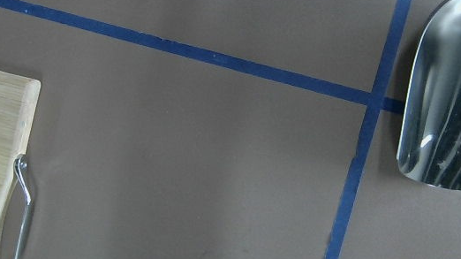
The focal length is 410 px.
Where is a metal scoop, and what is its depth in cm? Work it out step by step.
Position in the image: (434, 144)
Opposite edges: (434, 12), (434, 186)
Size in the image = 186 - 12 = 174 px
Actual size ≈ 12.3 cm
Depth = focal length × actual size / size in the image = 410 × 12.3 / 174 = 29.0 cm
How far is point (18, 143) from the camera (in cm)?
32.6
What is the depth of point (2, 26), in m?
0.345
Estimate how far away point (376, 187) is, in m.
0.309
